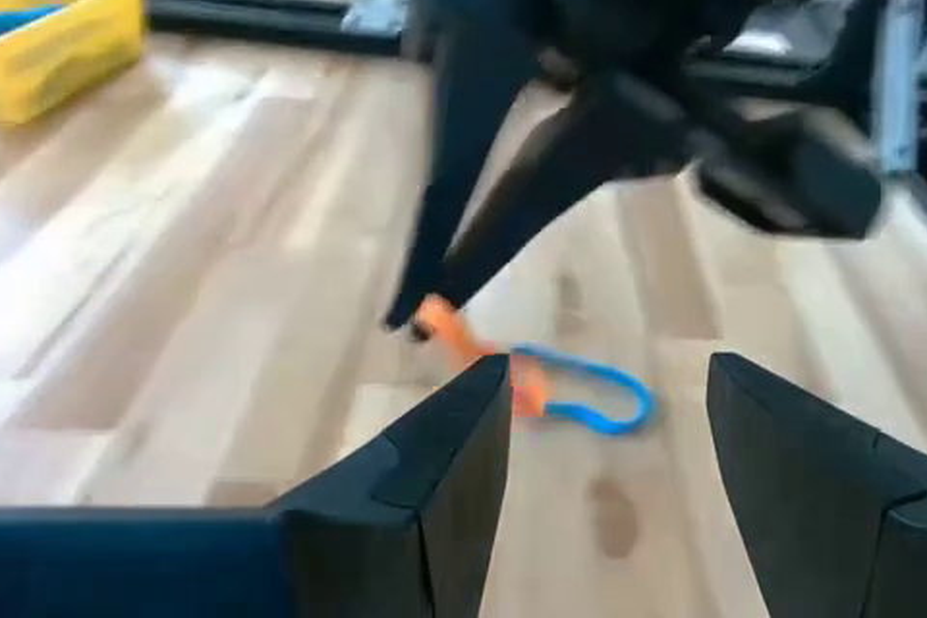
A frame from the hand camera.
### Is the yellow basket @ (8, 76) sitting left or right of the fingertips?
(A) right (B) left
B

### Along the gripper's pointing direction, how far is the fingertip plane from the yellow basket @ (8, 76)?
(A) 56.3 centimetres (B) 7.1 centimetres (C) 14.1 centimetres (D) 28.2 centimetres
D

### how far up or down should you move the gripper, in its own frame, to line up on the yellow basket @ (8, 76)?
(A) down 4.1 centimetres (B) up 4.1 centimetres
B

